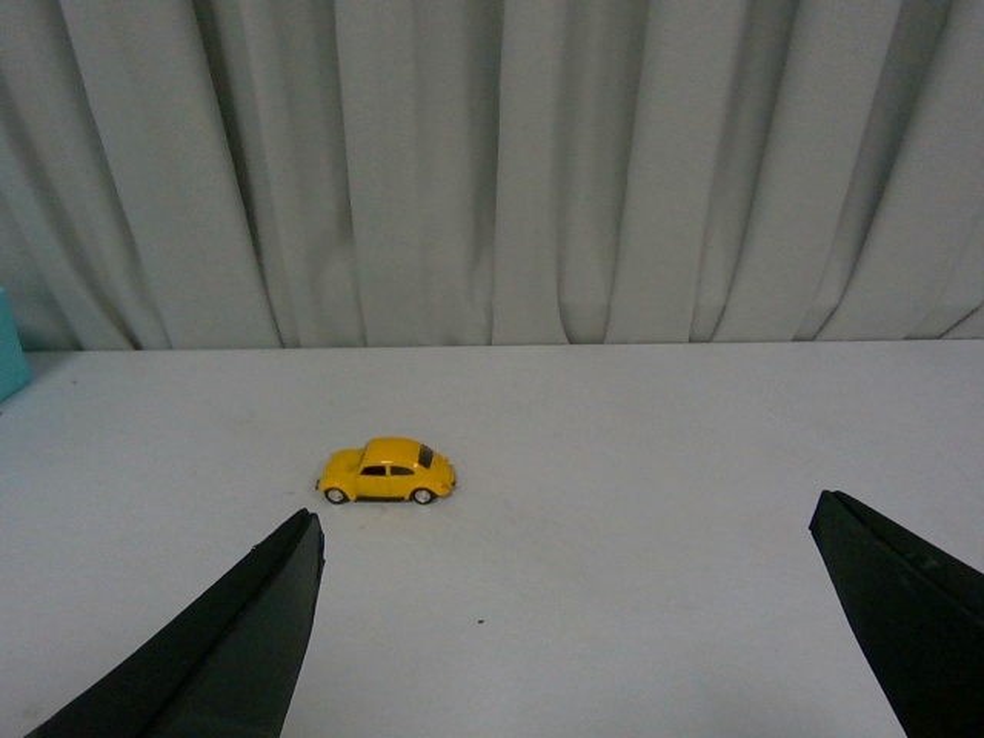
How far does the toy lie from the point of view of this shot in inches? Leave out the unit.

17.8

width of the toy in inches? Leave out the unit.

1.8

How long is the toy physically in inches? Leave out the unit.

3.9

